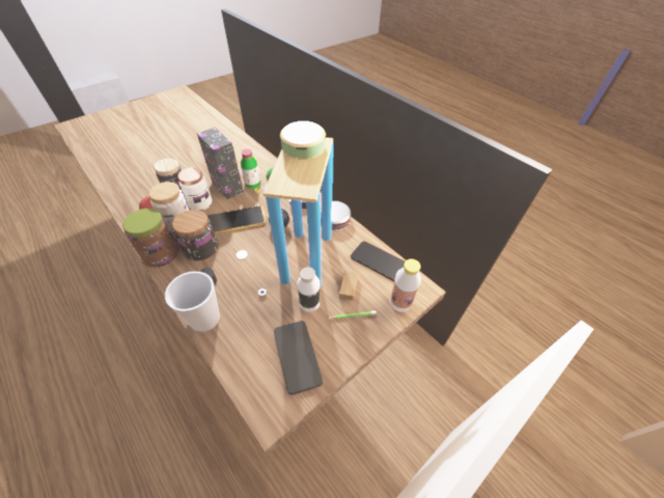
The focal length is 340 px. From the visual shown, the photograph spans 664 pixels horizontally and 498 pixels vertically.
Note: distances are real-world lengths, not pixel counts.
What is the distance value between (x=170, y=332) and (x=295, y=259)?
0.835 metres

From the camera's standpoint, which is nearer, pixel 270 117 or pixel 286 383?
pixel 286 383

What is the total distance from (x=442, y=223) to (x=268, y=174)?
0.538 meters

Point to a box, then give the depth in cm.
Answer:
[221, 162], 91.2 cm

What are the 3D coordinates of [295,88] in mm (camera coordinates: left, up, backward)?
(136, 592, -1273)

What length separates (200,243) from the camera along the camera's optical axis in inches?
31.88

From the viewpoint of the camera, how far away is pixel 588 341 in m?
1.399

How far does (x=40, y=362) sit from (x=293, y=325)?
1.202m

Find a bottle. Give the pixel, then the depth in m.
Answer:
[250, 169], 0.984 m

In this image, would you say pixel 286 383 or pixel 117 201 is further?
pixel 117 201

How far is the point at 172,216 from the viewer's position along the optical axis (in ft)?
2.726

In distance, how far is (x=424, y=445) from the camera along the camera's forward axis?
1148mm

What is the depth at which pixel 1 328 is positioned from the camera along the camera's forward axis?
1397mm

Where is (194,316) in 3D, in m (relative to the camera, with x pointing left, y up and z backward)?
(0.266, -0.132, -0.668)

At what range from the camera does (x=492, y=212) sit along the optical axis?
2.891ft

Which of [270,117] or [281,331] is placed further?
[270,117]

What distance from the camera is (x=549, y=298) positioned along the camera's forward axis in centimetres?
153.1

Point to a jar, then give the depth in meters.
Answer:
(195,234), 0.789 meters

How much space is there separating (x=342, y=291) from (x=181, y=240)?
39.0 centimetres

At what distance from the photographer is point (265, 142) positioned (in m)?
1.690

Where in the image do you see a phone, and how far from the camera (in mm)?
(237, 219), 940 mm
